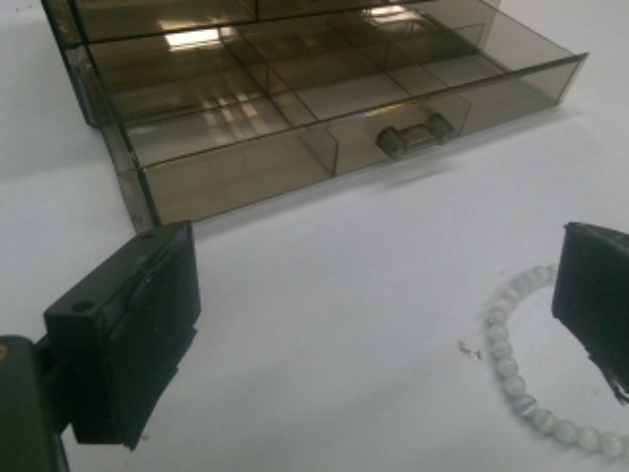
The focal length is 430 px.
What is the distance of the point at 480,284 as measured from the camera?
0.146 m

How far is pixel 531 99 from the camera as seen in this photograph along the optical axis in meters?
0.213

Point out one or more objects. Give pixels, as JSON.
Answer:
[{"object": "bead bracelet", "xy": [512, 366]}]

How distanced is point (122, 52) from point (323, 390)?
0.158 metres

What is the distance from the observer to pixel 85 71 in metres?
0.176

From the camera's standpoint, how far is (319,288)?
0.142 meters

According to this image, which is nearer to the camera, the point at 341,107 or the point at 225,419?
the point at 225,419

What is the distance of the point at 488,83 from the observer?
0.608 feet

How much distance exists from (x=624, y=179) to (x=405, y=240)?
0.119 meters

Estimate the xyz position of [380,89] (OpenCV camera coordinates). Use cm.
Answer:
(3.6, -8.0, 23.1)

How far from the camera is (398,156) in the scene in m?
0.174

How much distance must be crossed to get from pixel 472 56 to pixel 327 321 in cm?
21.4

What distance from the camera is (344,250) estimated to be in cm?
15.3

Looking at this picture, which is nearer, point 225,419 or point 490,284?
point 225,419

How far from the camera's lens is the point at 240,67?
221 millimetres

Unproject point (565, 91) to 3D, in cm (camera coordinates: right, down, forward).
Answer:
(13.6, -7.8, 22.5)

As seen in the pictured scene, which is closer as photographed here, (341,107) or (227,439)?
(227,439)

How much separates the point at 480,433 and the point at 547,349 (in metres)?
0.038
